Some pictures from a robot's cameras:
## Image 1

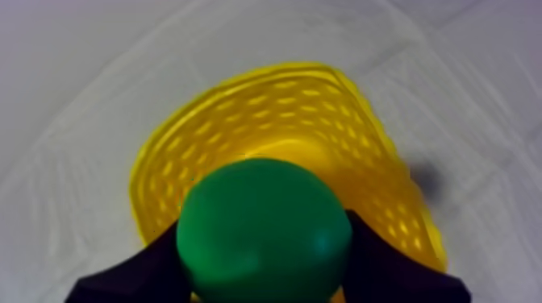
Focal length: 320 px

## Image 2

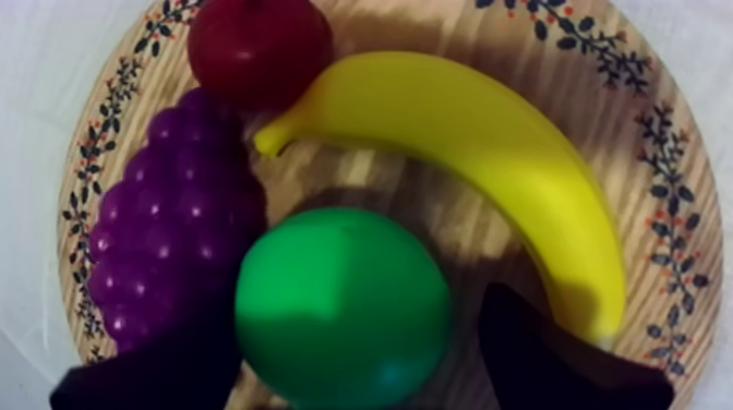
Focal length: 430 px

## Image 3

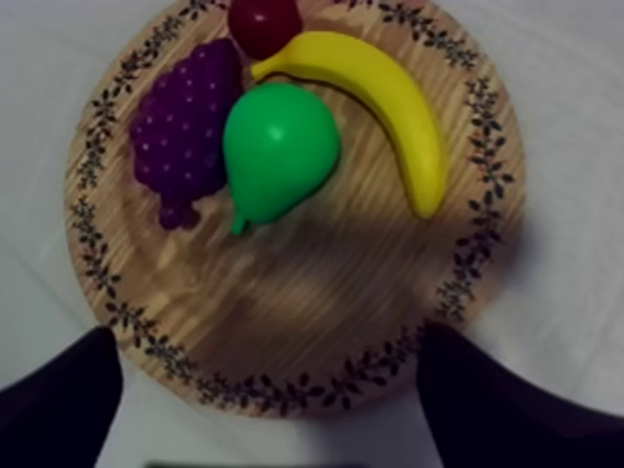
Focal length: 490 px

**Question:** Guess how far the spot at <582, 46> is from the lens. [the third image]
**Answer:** Roughly 28.5 centimeters

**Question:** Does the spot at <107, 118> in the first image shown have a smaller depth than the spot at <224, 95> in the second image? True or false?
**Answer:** False

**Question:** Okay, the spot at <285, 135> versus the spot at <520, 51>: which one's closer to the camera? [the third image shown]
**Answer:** The spot at <285, 135>

